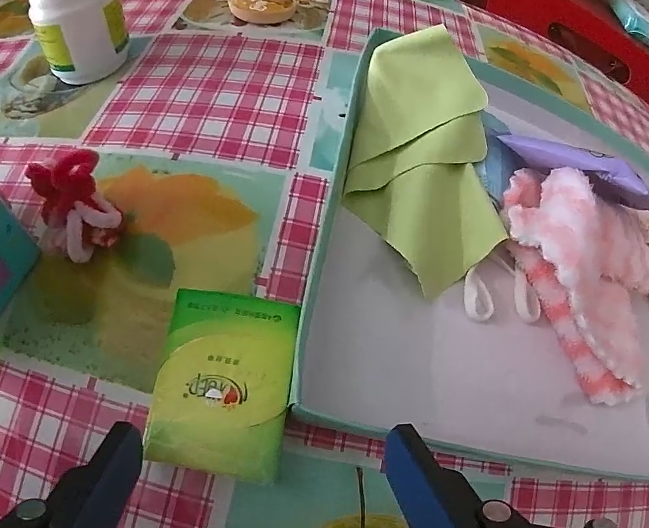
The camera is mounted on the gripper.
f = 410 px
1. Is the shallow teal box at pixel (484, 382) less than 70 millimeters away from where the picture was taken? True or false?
false
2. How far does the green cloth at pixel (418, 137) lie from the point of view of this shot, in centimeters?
19.0 centimeters
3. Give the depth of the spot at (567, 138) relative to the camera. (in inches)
9.9 inches
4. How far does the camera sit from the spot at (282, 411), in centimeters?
12.5 centimeters
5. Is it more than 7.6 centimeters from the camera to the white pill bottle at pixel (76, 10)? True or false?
true
